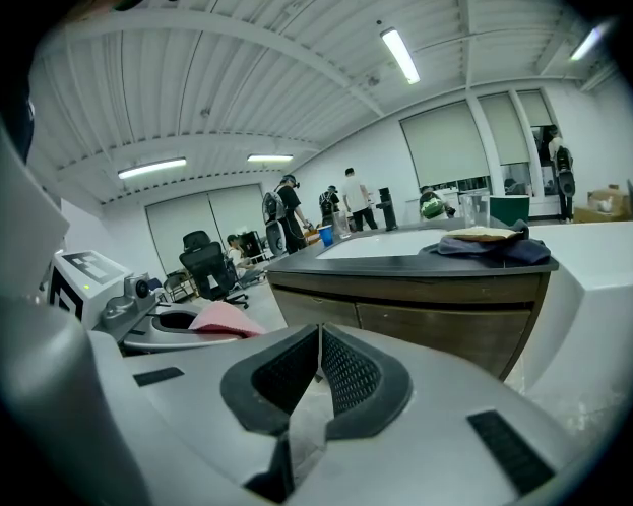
From the camera's viewpoint, the closer of point column 211, row 342 and the pink cloth at column 227, row 318 is point column 211, row 342.
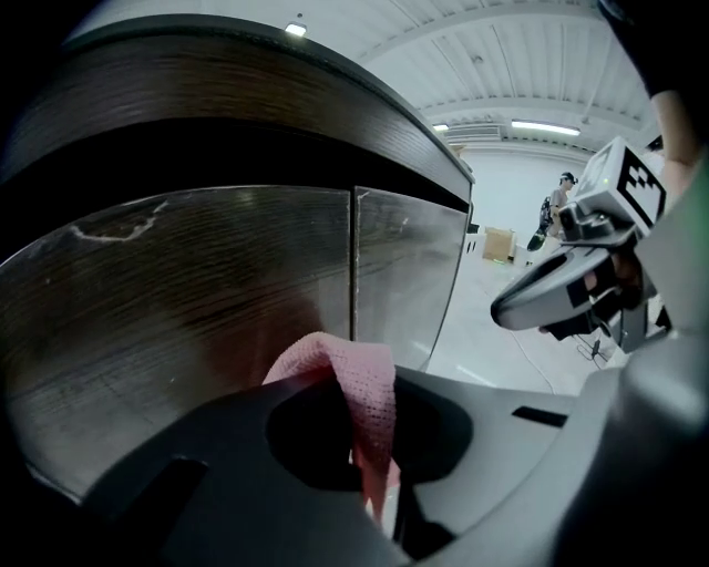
From the camera's viewpoint, the closer of point column 480, row 281 and the cloth at column 346, row 364 is the cloth at column 346, row 364.
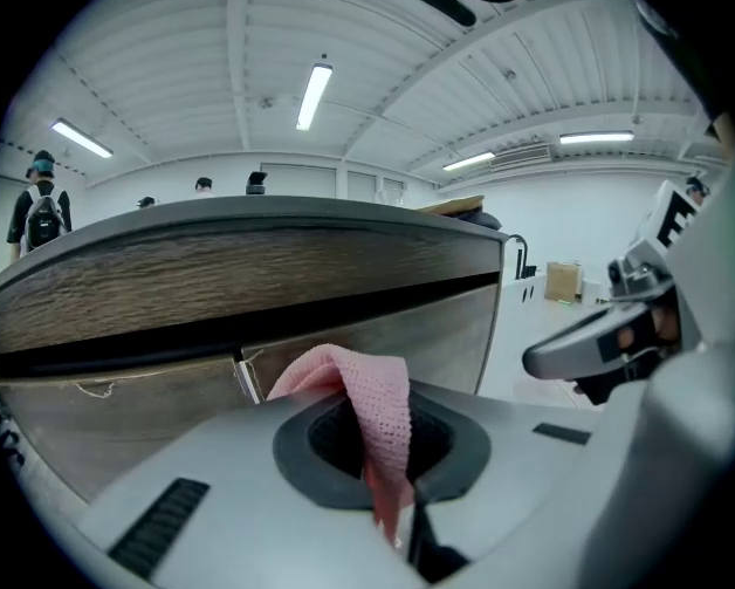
From the camera's viewpoint, the closer of point column 424, row 177 and the wood-grain cabinet doors at column 377, row 334 is the wood-grain cabinet doors at column 377, row 334.
